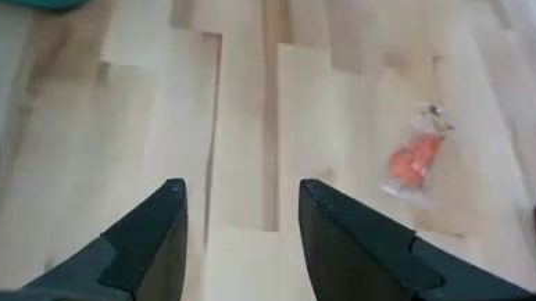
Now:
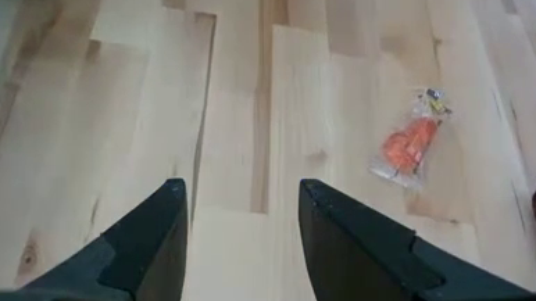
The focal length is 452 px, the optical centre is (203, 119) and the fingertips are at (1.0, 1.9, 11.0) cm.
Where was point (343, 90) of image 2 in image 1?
[348, 108]
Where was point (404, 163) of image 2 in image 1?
[410, 179]
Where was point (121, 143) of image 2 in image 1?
[133, 164]
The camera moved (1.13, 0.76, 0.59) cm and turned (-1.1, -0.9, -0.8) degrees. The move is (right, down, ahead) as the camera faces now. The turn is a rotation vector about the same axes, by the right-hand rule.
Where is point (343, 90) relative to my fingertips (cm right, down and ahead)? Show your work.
Same point in image 1: (348, 108)
Lens distortion: small
With the camera's turn undone = (348, 108) rotated by (1.1, 0.9, 0.8) degrees = (356, 101)
Disparity in x = 356 - 343 = 13 px
Pixels from centre = 356 - 203 = 153 px
Depth = (focal length * move right - pixels from centre * move ahead) / disparity = (452 * 1.13 - 153 * 0.59) / 13 = (510.76 - 90.27) / 13 = 420.49 / 13 = 32.3 cm
Right of the camera = (x - centre x) * depth / focal length = (343 - 203) * 32.3 / 452 = 10.0 cm
Down from the camera = (y - centre y) * depth / focal length = (90 - 119) * 32.3 / 452 = -2.1 cm
Offset = (right, down, depth) - fingertips = (10.0, -2.1, 32.3) - (1.0, 1.9, 11.0) = (9.0, -4.0, 21.3) cm
Between the fingers? no
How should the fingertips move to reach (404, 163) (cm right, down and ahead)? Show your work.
Same point in image 1: (410, 179)
Lens distortion: small, but the parallax is too slight for a reliable depth
Depth ~ 29.4 cm
Right of the camera = (x - centre x) * depth / focal length = (404 - 203) * 29.4 / 452 = 13.1 cm
Down from the camera = (y - centre y) * depth / focal length = (163 - 119) * 29.4 / 452 = 2.9 cm
Offset = (right, down, depth) - fingertips = (13.1, 2.9, 29.4) - (1.0, 1.9, 11.0) = (12.1, 1.0, 18.4) cm
Between the fingers? no
